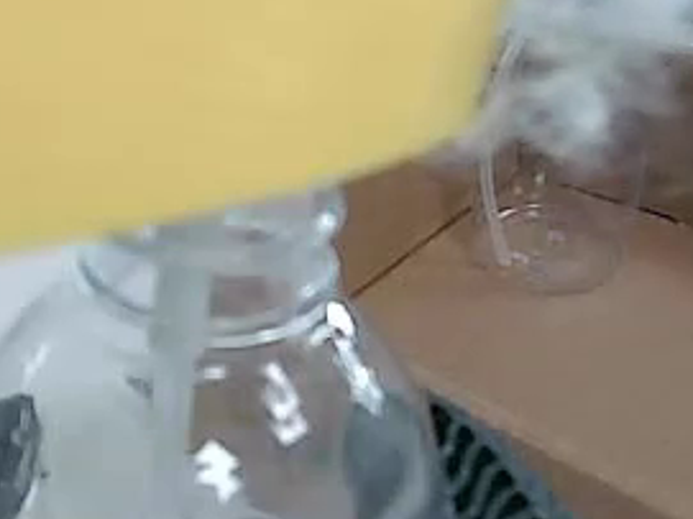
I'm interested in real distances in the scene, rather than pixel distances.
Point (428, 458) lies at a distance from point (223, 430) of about 0.021m.
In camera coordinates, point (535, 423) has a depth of 0.301m.
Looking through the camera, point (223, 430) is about 0.095m away.
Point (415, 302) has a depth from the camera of 0.338m.
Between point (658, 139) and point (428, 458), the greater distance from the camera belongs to point (658, 139).
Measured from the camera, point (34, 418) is 0.096m away.
